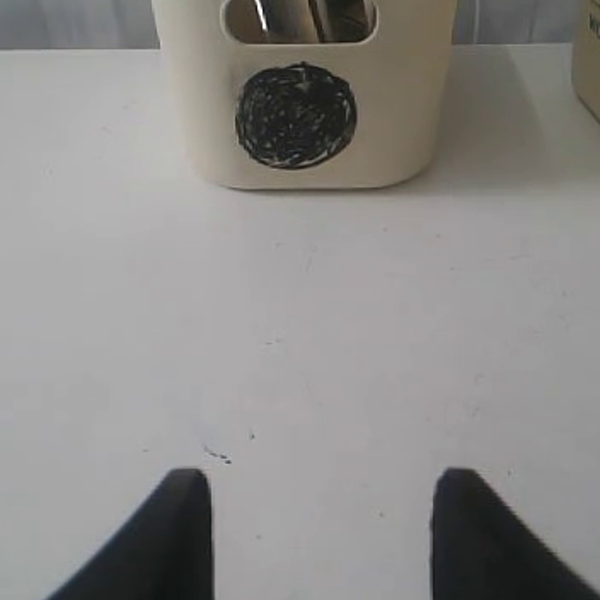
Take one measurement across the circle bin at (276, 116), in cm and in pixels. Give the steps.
Real size ≈ 15.6 cm
Edges: (164, 61), (449, 61)
Apparent size = 449 - 164 = 285 px
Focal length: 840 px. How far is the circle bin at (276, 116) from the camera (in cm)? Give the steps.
Depth = focal length * real size / apparent size = 840 * 15.6 / 285 = 46.0 cm
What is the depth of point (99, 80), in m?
0.645
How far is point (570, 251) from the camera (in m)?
0.446
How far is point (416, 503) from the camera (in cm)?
31.1
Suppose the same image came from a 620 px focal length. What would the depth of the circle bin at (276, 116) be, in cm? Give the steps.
Depth = focal length * real size / apparent size = 620 * 15.6 / 285 = 33.9 cm
